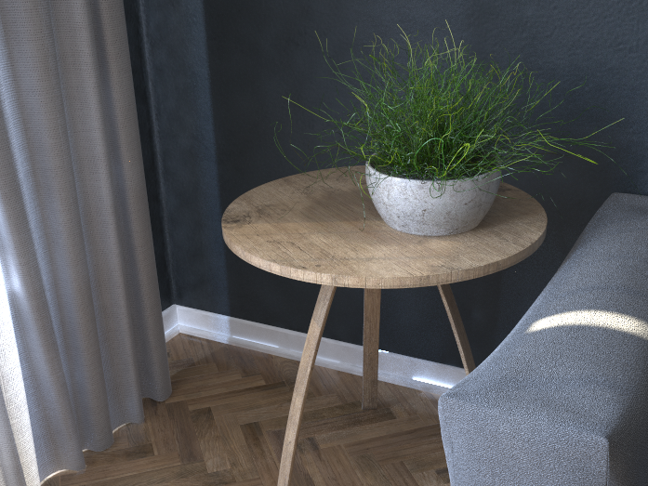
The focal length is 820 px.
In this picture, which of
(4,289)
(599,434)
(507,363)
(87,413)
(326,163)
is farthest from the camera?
(326,163)

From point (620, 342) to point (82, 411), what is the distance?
1222mm

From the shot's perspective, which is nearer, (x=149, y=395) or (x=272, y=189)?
(x=272, y=189)

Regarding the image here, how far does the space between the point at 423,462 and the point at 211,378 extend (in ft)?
2.09

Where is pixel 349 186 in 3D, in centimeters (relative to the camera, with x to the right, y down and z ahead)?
(5, -11, 168)

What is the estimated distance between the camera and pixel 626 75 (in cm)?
161

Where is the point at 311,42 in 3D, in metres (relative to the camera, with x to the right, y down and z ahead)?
(-0.03, -0.46, 1.90)

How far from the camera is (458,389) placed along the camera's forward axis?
3.35 ft

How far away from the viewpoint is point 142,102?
2.15 m

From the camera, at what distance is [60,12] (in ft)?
5.26

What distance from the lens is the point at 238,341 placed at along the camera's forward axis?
2.31 m

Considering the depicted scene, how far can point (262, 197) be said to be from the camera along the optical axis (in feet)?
5.34

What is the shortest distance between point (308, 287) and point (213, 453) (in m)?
0.51

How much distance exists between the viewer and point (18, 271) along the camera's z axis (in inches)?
62.3

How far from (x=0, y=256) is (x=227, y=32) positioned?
2.56ft

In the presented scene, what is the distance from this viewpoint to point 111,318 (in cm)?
186

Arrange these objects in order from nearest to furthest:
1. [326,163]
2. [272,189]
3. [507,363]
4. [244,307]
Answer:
[507,363] < [272,189] < [326,163] < [244,307]

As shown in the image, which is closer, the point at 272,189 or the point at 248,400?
the point at 272,189

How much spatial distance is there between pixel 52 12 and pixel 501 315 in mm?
1163

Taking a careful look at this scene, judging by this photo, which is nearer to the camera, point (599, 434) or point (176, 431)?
point (599, 434)

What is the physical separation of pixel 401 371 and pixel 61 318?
85 cm

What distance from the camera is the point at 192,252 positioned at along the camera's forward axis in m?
2.29

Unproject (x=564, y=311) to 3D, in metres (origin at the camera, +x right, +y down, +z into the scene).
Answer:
(0.34, 0.10, 1.16)
